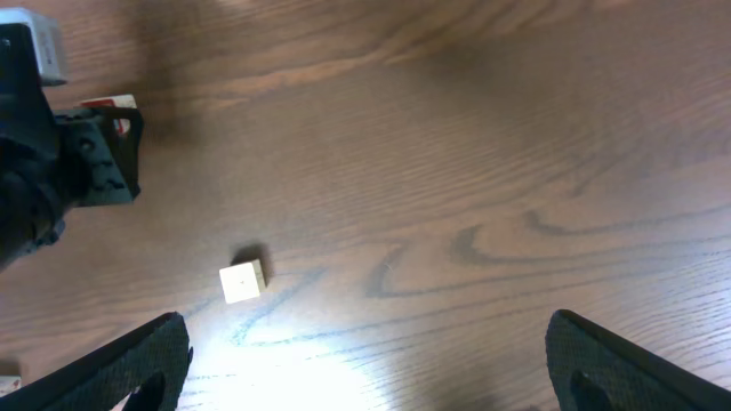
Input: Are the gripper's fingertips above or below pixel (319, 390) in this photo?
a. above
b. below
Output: a. above
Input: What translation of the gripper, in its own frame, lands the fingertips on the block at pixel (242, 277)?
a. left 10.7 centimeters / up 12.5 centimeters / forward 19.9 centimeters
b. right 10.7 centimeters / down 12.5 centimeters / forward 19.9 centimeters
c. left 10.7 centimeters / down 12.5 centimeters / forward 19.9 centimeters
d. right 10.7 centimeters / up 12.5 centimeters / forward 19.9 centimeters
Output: c. left 10.7 centimeters / down 12.5 centimeters / forward 19.9 centimeters
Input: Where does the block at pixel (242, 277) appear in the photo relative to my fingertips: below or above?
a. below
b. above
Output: b. above
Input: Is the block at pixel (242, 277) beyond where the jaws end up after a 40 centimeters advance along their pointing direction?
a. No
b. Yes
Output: a. No
